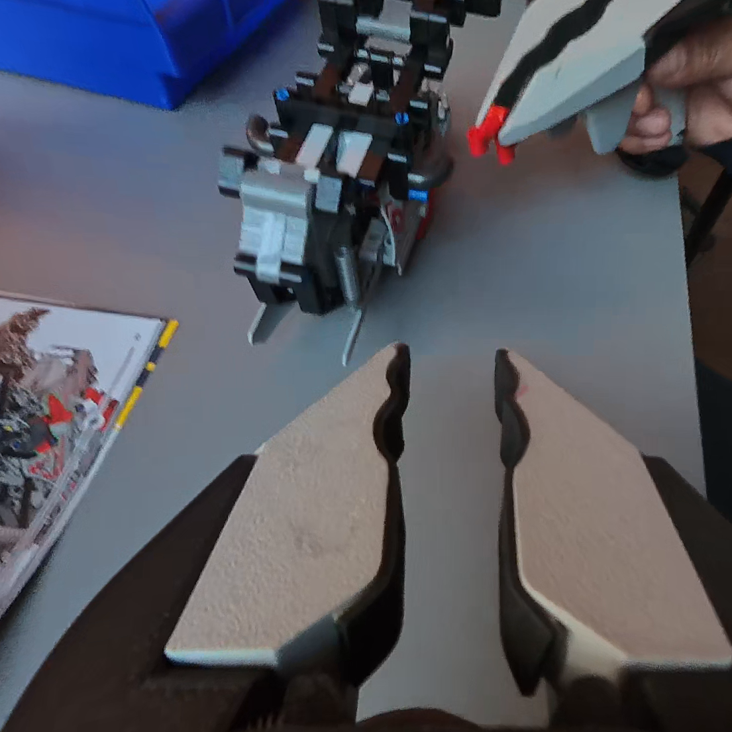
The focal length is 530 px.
Range to the surface at (302, 213)? Report lengths in centimeters.
~17.9 centimetres
How far is the surface at (633, 388) from where the picture was taken? Report lengths in centimeters.
~22.7 centimetres
Quick one: depth of the surface at (154, 594)? Report lengths in centimeters.
~7.4 centimetres
Between the surface at (462, 550) and the surface at (548, 493), which is nearer the lens?
the surface at (548, 493)
Compute the norm of the vector from the surface at (277, 494) to the surface at (210, 170). Report lengths in centimeters.
~28.1 centimetres
